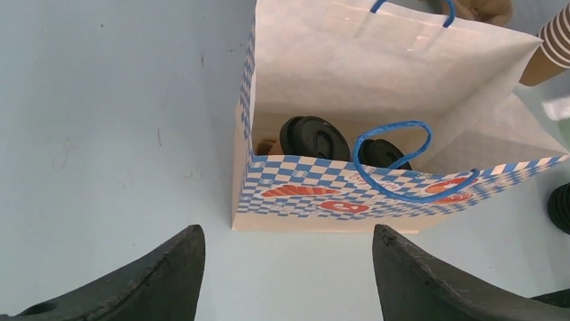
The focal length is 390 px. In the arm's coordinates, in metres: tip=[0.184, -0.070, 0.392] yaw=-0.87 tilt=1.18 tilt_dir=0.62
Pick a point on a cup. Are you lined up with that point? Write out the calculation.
Cup: pixel (310, 139)
Spot straight below the gripper: (232, 282)
Error right in the picture ≈ 0.066 m
Error up in the picture ≈ 0.139 m
Picture right, in the arm's axes = (cos(yaw), sin(yaw)) = (cos(-0.87), sin(-0.87)) = (0.645, -0.764)
Picture up, in the arm's axes = (-sin(yaw), cos(yaw)) = (0.764, 0.645)
Move = error right × picture right + error up × picture up = 0.066 × (0.645, -0.764) + 0.139 × (0.764, 0.645) = (0.149, 0.039) m
Goal = tip + move = (0.184, -0.070) + (0.149, 0.039) = (0.333, -0.031) m
Distance to move = √(0.149² + 0.039²) = 0.154 m
Lined up (within 0.02 m)? 0.154 ≥ 0.02, so no
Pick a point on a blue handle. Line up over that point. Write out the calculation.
Blue handle: pixel (410, 198)
Spot straight below the gripper: (232, 282)
Error right in the picture ≈ 0.153 m
Error up in the picture ≈ 0.068 m
Picture right, in the arm's axes = (cos(yaw), sin(yaw)) = (cos(-0.87), sin(-0.87)) = (0.645, -0.764)
Picture up, in the arm's axes = (-sin(yaw), cos(yaw)) = (0.764, 0.645)
Move = error right × picture right + error up × picture up = 0.153 × (0.645, -0.764) + 0.068 × (0.764, 0.645) = (0.151, -0.073) m
Goal = tip + move = (0.184, -0.070) + (0.151, -0.073) = (0.335, -0.143) m
Distance to move = √(0.151² + (-0.073)²) = 0.168 m
Lined up before moving (within 0.02 m)? 0.168 ≥ 0.02, so no
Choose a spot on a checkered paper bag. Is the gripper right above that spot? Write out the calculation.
Checkered paper bag: pixel (355, 67)
Spot straight below the gripper: (232, 282)
Error right in the picture ≈ 0.116 m
Error up in the picture ≈ 0.225 m
Picture right, in the arm's axes = (cos(yaw), sin(yaw)) = (cos(-0.87), sin(-0.87)) = (0.645, -0.764)
Picture up, in the arm's axes = (-sin(yaw), cos(yaw)) = (0.764, 0.645)
Move = error right × picture right + error up × picture up = 0.116 × (0.645, -0.764) + 0.225 × (0.764, 0.645) = (0.247, 0.057) m
Goal = tip + move = (0.184, -0.070) + (0.247, 0.057) = (0.431, -0.013) m
Distance to move = √(0.247² + 0.057²) = 0.253 m
Lined up (within 0.02 m)? 0.253 ≥ 0.02, so no
